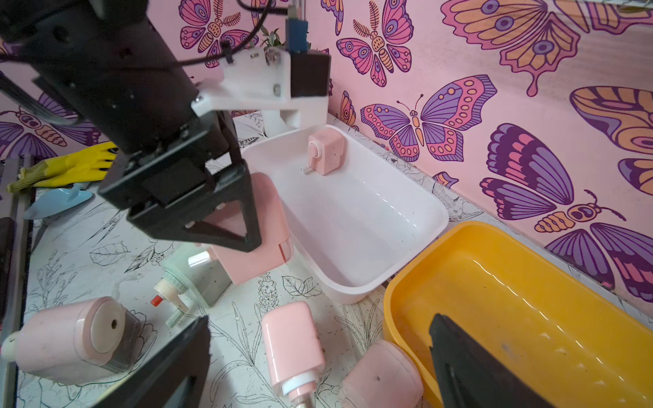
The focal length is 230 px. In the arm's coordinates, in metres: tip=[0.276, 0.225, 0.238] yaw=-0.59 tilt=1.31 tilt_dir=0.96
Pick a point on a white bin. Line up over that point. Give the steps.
White bin: pixel (371, 218)
Spot straight below the gripper: below the image
Gap right in the image ≈ 0.114 m
Gap up in the image ≈ 0.276 m
Image right, in the arm's axes = (cos(yaw), sin(yaw)) = (cos(-0.59), sin(-0.59)) = (0.831, -0.556)
Image up, in the arm's axes = (-sin(yaw), cos(yaw)) = (0.556, 0.831)
Move = gap right × image right + gap up × image up = 0.114 × (0.831, -0.556) + 0.276 × (0.556, 0.831) = (0.248, 0.166) m
Target = tip + move = (0.276, 0.225) + (0.248, 0.166) = (0.524, 0.391) m
Distance to move = √(0.248² + 0.166²) = 0.298 m
Lined up already (within 0.02 m)? 0.298 ≥ 0.02, so no
